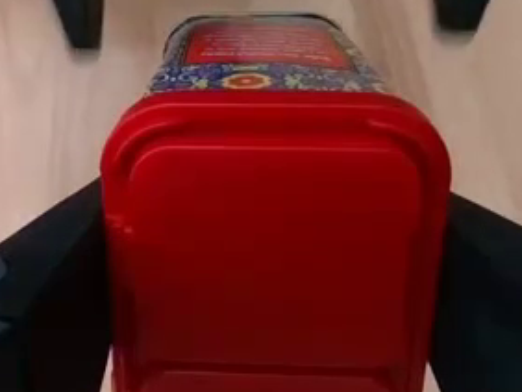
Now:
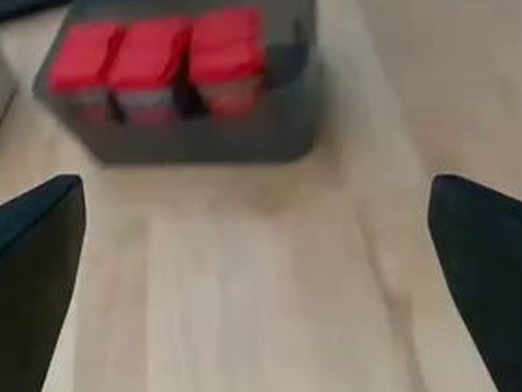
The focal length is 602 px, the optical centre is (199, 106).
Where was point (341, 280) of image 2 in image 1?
hidden
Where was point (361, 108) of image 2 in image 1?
out of view
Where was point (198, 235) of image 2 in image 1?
[30, 53]
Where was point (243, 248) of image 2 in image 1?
[94, 81]
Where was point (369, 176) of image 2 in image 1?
[281, 9]
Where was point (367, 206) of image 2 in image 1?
hidden
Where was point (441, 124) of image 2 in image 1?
out of view
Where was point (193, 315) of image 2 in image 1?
[8, 168]
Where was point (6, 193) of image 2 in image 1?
out of view
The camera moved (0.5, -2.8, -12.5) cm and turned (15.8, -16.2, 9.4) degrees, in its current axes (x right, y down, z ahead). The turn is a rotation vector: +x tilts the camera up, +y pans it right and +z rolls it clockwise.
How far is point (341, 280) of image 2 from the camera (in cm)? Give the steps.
Same point in image 1: hidden, so can't triangulate
Depth by eye ≈ 35.0 cm
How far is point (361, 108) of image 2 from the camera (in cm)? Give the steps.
Same point in image 1: out of view, so can't triangulate
Depth by eye ≈ 43.4 cm
